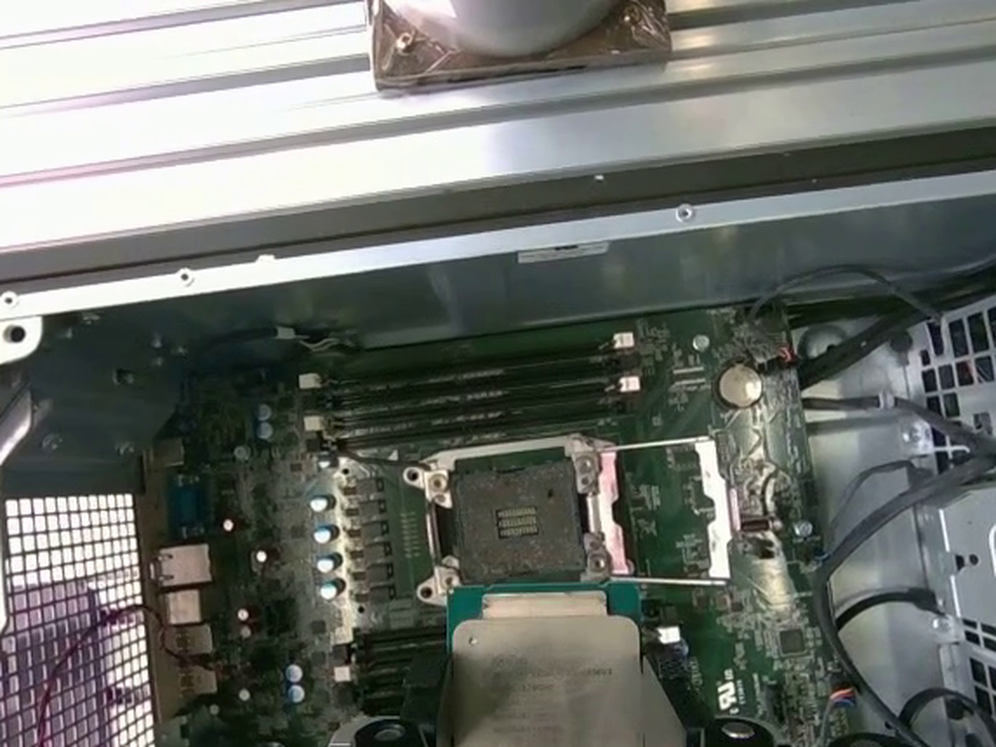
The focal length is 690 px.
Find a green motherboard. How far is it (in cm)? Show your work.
Position in the image: (348, 483)
Edges: (164, 583), (814, 524)
Span in the image = sqrt((814 - 164)^2 + (583 - 524)^2) = 653 px
Physical span ≈ 29.8 cm
Distance from the camera = focal length * physical span / span in the image = 690 * 29.8 / 653 = 31.5 cm
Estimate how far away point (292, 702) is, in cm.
32.3
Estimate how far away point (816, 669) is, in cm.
32.2
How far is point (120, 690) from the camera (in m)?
0.270
